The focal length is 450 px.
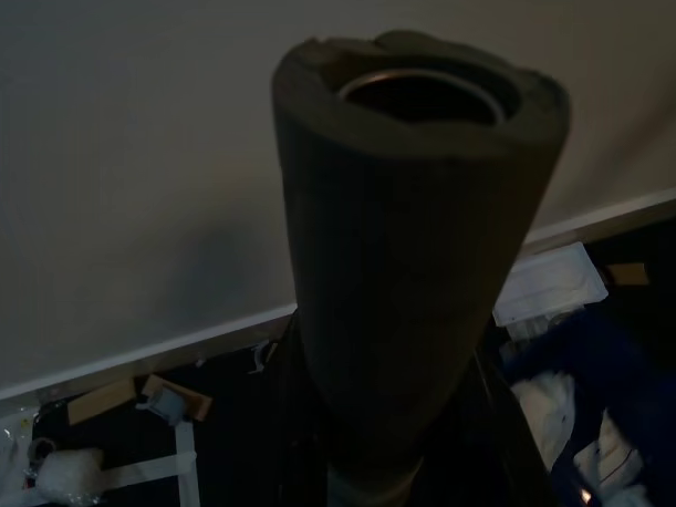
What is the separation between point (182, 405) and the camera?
2.301 ft

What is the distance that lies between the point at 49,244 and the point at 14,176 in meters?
0.094

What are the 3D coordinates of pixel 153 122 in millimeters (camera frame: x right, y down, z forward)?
(-141, -100, 345)

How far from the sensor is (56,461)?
26.32 inches

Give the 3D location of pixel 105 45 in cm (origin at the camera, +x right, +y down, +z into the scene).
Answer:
(-14.8, -13.3, 28.8)

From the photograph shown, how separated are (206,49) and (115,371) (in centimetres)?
57.4

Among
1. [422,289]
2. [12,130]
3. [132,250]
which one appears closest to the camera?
[422,289]

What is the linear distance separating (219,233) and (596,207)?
21.01 inches

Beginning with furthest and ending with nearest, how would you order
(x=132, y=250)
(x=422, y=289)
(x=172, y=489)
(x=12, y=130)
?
(x=172, y=489) > (x=132, y=250) > (x=12, y=130) > (x=422, y=289)

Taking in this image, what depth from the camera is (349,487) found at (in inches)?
3.22

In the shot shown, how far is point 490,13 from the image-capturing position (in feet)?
1.088

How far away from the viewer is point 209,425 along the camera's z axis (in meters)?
0.700

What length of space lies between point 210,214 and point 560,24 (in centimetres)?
34.9

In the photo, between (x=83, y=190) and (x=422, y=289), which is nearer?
(x=422, y=289)

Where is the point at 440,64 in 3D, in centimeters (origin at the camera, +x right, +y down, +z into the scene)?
(1.4, -2.7, 6.3)

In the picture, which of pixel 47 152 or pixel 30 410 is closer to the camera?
pixel 47 152

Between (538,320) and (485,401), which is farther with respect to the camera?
(538,320)

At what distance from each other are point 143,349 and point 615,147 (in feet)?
2.293

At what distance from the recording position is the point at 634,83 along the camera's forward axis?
43.5cm

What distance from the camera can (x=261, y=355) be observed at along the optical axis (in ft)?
2.386

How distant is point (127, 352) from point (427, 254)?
73.0cm

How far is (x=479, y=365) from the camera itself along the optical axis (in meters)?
0.072

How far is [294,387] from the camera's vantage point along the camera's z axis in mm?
66
